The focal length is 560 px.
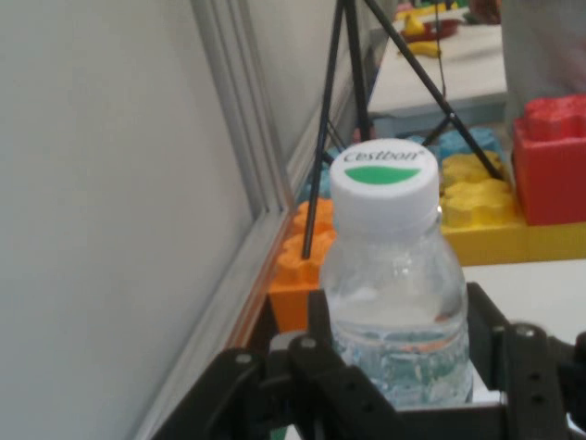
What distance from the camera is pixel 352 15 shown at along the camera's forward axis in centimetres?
97.3

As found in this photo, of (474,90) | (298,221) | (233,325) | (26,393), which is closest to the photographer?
(26,393)

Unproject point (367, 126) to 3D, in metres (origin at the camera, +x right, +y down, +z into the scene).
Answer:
(0.141, -0.179, 1.068)

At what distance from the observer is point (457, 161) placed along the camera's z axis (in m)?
1.161

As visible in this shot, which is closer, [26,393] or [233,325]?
[26,393]

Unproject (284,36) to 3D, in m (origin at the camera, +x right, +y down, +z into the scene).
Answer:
(-0.021, -0.475, 1.454)

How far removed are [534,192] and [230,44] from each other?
56.9cm

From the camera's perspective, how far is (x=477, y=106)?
1364mm

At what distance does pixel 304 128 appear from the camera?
1.588 meters

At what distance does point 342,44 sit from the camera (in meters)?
2.208

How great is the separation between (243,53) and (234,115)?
0.367 feet

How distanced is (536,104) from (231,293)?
603 millimetres

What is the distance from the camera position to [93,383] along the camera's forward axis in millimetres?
618

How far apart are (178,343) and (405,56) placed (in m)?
0.635

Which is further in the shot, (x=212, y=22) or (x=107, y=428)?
(x=212, y=22)

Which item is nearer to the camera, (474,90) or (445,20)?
(474,90)

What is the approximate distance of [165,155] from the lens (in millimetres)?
812

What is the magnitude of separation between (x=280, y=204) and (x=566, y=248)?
52.3 cm

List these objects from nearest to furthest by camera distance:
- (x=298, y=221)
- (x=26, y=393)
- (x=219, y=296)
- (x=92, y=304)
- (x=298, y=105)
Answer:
1. (x=26, y=393)
2. (x=92, y=304)
3. (x=219, y=296)
4. (x=298, y=221)
5. (x=298, y=105)

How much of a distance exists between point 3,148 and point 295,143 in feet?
3.327

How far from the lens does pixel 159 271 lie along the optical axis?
2.515 ft

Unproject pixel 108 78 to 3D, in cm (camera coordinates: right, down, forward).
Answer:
(-22.7, -17.5, 69.6)

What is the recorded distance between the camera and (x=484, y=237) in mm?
989
